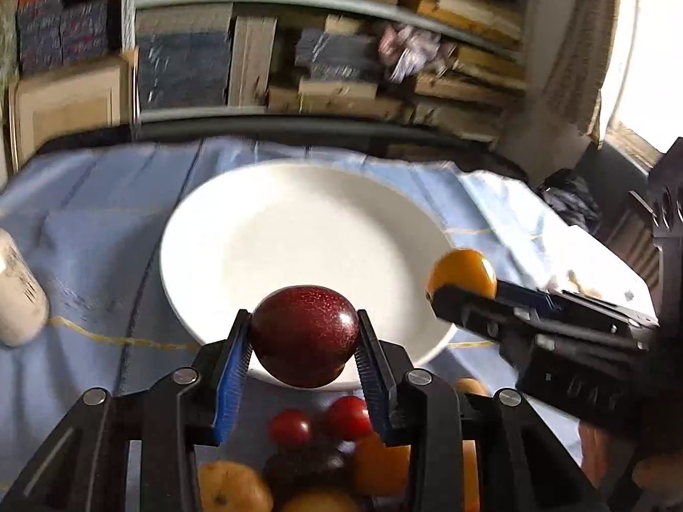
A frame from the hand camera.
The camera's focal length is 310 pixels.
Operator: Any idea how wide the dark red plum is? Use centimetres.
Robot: 3.9 cm
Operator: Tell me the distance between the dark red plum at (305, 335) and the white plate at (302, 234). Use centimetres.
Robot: 20.9 cm
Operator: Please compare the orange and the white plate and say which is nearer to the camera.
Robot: the orange
